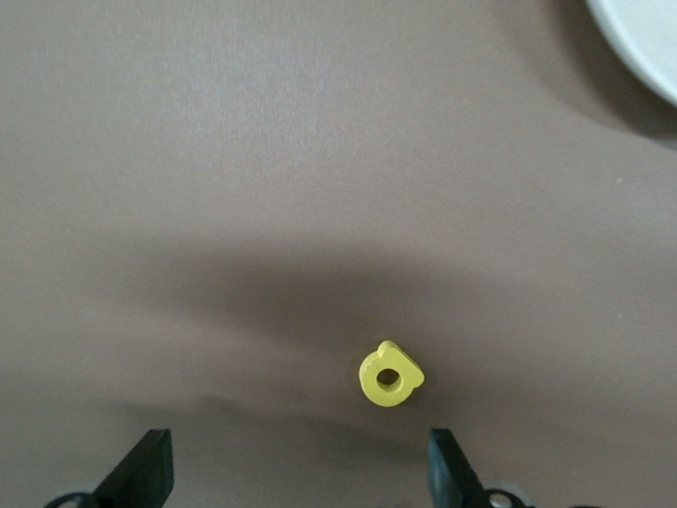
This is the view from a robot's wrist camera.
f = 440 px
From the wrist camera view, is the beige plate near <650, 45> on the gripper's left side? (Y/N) N.
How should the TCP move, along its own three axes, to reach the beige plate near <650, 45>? 13.5 cm to the right; 15.0 cm up; 1.6 cm forward.
